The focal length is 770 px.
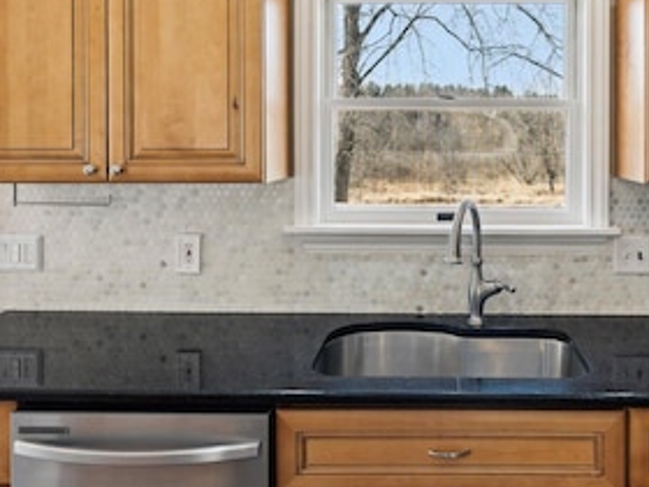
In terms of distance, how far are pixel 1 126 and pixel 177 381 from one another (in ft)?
2.90

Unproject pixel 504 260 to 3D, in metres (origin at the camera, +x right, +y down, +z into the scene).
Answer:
(0.56, 0.05, 2.37)

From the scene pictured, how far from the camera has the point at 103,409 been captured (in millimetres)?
1787

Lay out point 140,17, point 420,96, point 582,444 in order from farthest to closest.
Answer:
point 420,96 > point 140,17 > point 582,444

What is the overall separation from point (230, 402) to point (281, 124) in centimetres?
88

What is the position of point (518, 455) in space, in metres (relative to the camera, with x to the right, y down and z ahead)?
(0.42, 0.45, 1.68)

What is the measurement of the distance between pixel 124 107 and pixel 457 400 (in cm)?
115

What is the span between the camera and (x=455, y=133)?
2456mm

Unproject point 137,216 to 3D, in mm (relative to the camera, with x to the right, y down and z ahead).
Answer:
(-576, -91, 2497)

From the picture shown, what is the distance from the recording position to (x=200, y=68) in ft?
6.71

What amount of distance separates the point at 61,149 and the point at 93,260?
500 millimetres

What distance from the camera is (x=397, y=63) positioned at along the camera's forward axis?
2449 mm

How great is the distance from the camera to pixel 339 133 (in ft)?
8.18

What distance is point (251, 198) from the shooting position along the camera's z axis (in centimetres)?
245

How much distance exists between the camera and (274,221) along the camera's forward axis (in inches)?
96.8

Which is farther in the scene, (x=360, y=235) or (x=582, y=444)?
(x=360, y=235)

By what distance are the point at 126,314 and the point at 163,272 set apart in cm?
17

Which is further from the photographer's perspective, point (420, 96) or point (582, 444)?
point (420, 96)

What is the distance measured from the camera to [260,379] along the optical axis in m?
1.81

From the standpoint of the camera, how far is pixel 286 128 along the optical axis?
2.36 meters

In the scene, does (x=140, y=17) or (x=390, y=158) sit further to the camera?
(x=390, y=158)

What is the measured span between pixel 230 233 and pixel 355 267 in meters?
0.41

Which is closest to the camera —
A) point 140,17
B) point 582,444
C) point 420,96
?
point 582,444
